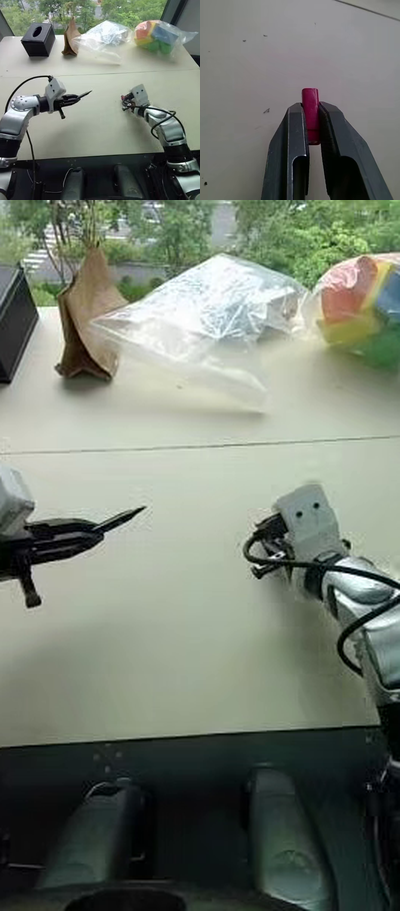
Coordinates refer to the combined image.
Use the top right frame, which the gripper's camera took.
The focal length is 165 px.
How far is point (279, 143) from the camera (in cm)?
6.8
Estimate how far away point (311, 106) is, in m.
0.093
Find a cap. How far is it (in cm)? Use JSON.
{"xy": [310, 108], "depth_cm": 9.3}
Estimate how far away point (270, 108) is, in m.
0.124
